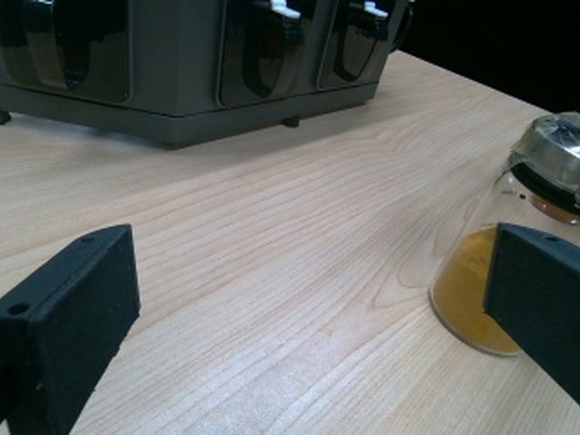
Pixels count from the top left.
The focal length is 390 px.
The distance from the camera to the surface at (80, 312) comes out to 2.7 inches.
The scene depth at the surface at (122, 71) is 10.5 inches.
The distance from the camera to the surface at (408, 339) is 8.4 inches.
